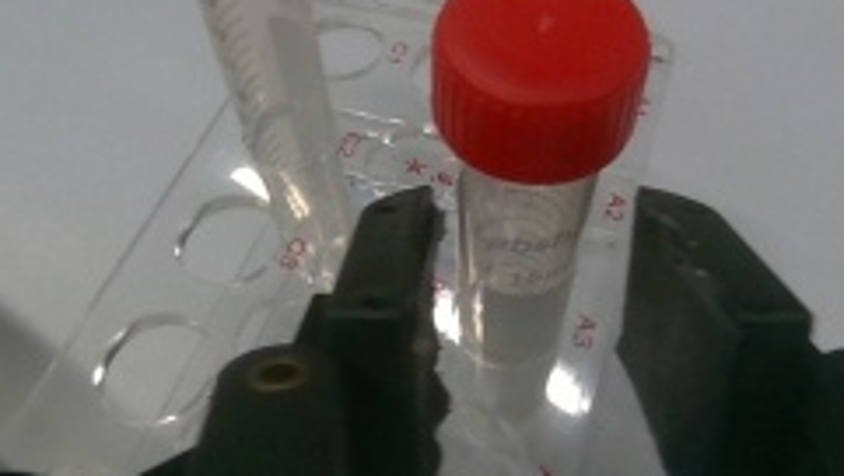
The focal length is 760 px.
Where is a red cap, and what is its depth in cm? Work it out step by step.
Pixel: (537, 29)
Edges: (432, 62), (641, 83)
Apparent size = √((641 − 432)² + (83 − 62)²) = 210 px
True size ≈ 1.9 cm
Depth = focal length × true size / apparent size = 760 × 1.9 / 210 = 6.9 cm
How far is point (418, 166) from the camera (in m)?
0.224
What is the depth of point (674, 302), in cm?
8.6
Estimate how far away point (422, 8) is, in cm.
26.5
